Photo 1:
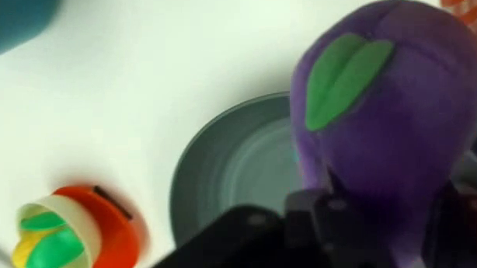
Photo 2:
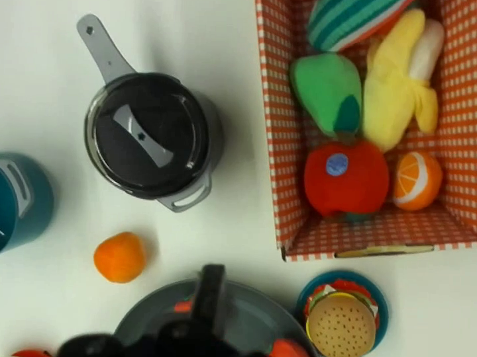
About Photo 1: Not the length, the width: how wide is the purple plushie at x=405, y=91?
45 mm
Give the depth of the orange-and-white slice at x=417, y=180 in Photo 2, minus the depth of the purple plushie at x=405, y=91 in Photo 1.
329 mm
